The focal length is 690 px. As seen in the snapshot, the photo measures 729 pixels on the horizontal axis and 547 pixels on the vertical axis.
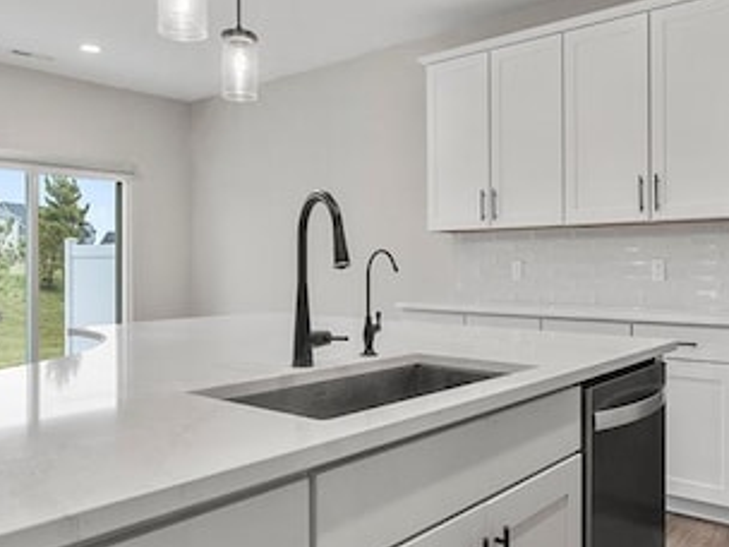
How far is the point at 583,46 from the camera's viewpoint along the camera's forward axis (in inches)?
140

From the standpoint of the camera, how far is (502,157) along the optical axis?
3.96 metres

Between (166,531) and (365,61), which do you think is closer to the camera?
(166,531)

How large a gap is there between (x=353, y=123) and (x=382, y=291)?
1.29m

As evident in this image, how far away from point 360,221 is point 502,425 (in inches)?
156

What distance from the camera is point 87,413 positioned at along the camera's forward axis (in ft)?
3.95

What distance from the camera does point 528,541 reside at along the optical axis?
1393 millimetres

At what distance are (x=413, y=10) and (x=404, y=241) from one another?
155 centimetres

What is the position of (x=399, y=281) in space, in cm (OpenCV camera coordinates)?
(28, 6, 512)

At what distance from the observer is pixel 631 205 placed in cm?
341

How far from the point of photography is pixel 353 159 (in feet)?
17.3

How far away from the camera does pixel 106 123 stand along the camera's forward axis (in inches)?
242

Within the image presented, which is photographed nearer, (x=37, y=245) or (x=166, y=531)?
(x=166, y=531)

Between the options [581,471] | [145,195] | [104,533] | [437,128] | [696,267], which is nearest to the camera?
[104,533]

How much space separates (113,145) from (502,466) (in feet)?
18.4

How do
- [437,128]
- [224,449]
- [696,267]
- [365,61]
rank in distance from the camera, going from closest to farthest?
1. [224,449]
2. [696,267]
3. [437,128]
4. [365,61]

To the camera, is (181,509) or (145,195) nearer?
(181,509)

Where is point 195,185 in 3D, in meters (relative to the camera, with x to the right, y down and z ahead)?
(-1.56, -0.82, 6.71)

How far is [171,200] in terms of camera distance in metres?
6.59

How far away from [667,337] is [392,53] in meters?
2.89

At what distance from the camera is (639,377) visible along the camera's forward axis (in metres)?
1.80

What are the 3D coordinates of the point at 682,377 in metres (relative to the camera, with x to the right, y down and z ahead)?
(1.47, 0.48, 3.06)

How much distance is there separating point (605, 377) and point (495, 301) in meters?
2.71
